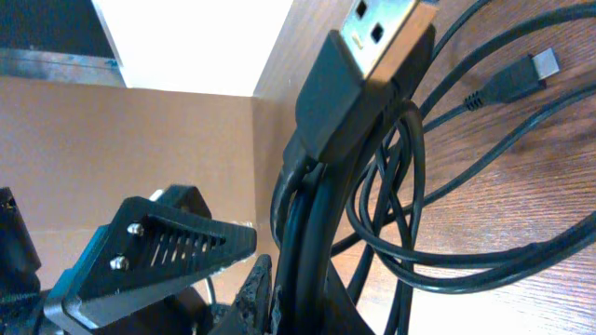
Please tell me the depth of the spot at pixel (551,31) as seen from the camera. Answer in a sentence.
By my estimate, the spot at pixel (551,31) is 166 millimeters from the camera.
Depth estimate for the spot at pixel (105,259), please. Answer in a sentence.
The distance between the camera and the spot at pixel (105,259) comes out to 140 millimeters.
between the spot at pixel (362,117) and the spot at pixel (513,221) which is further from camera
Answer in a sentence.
Between the spot at pixel (362,117) and the spot at pixel (513,221), the greater distance from the camera belongs to the spot at pixel (513,221).
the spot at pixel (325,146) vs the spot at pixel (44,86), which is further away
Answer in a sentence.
When the spot at pixel (325,146) and the spot at pixel (44,86) are compared by camera distance, the farther is the spot at pixel (44,86).
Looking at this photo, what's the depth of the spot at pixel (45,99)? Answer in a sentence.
The camera is separated from the spot at pixel (45,99) by 803 millimeters.
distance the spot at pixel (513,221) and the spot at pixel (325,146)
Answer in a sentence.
Going straight from the spot at pixel (513,221) to the spot at pixel (325,146) covers 172 millimeters.
